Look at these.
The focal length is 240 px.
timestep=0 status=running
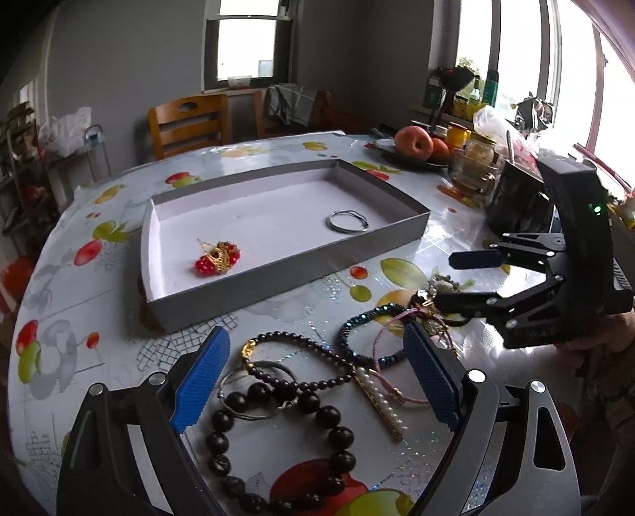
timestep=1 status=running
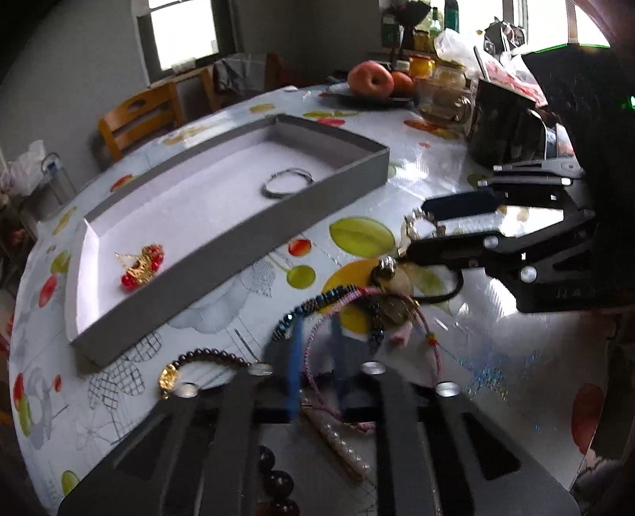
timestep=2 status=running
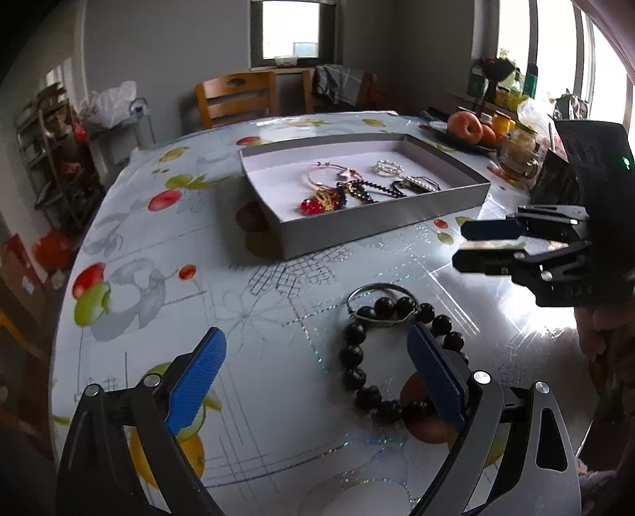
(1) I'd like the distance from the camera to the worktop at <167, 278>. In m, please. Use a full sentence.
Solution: From the viewpoint of this photo, the worktop at <167, 278> is 0.180 meters away.
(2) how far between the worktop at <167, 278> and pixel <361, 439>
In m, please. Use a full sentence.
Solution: The segment joining the worktop at <167, 278> and pixel <361, 439> has a length of 0.188 meters.
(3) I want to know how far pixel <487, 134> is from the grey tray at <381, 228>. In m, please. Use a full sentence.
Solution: Between pixel <487, 134> and the grey tray at <381, 228>, the distance is 0.524 meters.
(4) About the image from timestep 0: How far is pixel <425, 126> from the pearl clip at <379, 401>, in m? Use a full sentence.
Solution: Going straight from pixel <425, 126> to the pearl clip at <379, 401> covers 0.836 meters.
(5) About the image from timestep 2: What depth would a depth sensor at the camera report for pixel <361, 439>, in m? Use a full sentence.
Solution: The range from the camera to pixel <361, 439> is 0.104 meters.
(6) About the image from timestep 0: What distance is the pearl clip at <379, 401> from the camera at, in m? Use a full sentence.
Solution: The estimated depth of the pearl clip at <379, 401> from the camera is 0.131 meters.
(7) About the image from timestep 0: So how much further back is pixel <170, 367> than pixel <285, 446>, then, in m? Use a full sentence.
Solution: The depth of pixel <170, 367> exceeds that of pixel <285, 446> by 0.027 meters.
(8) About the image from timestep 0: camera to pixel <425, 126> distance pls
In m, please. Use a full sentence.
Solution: The range from the camera to pixel <425, 126> is 0.674 meters.
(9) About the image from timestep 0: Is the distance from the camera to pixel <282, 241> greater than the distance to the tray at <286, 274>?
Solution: Yes.
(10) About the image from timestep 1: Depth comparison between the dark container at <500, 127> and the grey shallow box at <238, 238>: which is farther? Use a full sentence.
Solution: Comparing how far the dark container at <500, 127> and the grey shallow box at <238, 238> are from the camera, the farther is the dark container.
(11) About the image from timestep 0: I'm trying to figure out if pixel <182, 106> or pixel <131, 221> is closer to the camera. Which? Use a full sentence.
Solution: Between pixel <182, 106> and pixel <131, 221>, the one closer to the camera is pixel <131, 221>.
